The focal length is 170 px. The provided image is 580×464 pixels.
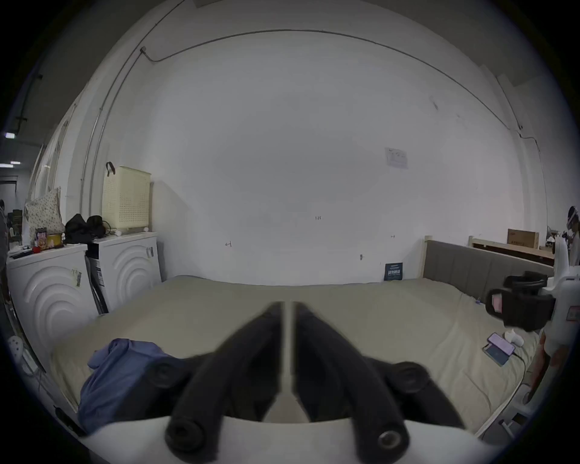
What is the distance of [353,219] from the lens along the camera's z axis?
118.2 cm

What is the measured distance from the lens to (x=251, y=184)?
1167 mm

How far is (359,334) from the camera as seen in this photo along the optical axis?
0.57 metres

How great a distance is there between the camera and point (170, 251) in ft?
3.96

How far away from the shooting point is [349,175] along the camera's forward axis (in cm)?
116.0

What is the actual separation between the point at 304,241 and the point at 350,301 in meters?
0.52

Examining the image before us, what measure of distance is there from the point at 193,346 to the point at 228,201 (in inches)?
37.83

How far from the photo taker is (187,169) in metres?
1.16

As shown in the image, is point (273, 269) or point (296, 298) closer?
point (296, 298)

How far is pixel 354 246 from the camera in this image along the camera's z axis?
1194mm

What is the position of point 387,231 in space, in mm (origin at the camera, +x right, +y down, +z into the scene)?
(750, -12, 1186)

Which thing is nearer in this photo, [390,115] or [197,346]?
[197,346]

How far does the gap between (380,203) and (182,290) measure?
150.6 cm

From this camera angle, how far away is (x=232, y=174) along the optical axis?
116.1 cm

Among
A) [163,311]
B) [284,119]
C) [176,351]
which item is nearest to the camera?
[176,351]

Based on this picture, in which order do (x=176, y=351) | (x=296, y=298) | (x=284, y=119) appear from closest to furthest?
(x=176, y=351)
(x=296, y=298)
(x=284, y=119)

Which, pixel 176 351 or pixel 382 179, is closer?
pixel 176 351

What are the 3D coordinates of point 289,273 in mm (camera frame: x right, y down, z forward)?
(-7, 292, 1203)

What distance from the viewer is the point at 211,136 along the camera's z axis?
1.14 meters

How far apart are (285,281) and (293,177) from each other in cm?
74.4

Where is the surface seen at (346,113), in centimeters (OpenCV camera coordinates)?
(44.9, -96.0, 111.8)

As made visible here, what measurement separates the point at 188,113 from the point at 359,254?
73.99 inches

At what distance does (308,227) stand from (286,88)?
3.880 ft
